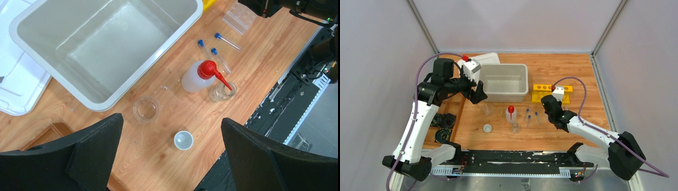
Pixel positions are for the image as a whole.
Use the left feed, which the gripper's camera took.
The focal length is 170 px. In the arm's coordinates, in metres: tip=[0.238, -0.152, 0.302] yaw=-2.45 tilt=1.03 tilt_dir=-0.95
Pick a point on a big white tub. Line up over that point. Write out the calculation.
Big white tub: pixel (111, 52)
Spot straight below the gripper: (159, 122)
Offset right in the picture: about -0.128 m
Offset up in the picture: about 0.173 m
Picture right, in the arm's axes = (cos(yaw), sin(yaw)) = (cos(-2.45), sin(-2.45)) = (-0.770, -0.638)
Picture up, in the arm's axes = (-sin(yaw), cos(yaw)) = (0.638, -0.770)
Move = offset right * picture right + offset up * picture up = -0.128 * (-0.770, -0.638) + 0.173 * (0.638, -0.770) = (0.209, -0.052) m
Target = tip + move = (0.238, -0.152) + (0.209, -0.052) = (0.447, -0.204) m
Distance to move = sqrt(0.209^2 + (-0.052)^2) = 0.215 m
Lined up before the move (within 0.02 m)? 0.215 >= 0.02, so no
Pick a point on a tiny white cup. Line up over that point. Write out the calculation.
Tiny white cup: pixel (183, 140)
Spot straight below the gripper: (159, 122)
Offset right in the picture: about 0.057 m
Offset up in the picture: about -0.043 m
Picture right, in the arm's axes = (cos(yaw), sin(yaw)) = (cos(-2.45), sin(-2.45)) = (-0.770, -0.638)
Picture up, in the arm's axes = (-sin(yaw), cos(yaw)) = (0.638, -0.770)
Move = offset right * picture right + offset up * picture up = 0.057 * (-0.770, -0.638) + (-0.043) * (0.638, -0.770) = (-0.071, -0.003) m
Target = tip + move = (0.238, -0.152) + (-0.071, -0.003) = (0.167, -0.155) m
Distance to move = sqrt((-0.071)^2 + (-0.003)^2) = 0.071 m
Lined up before the move (within 0.02 m)? 0.071 >= 0.02, so no
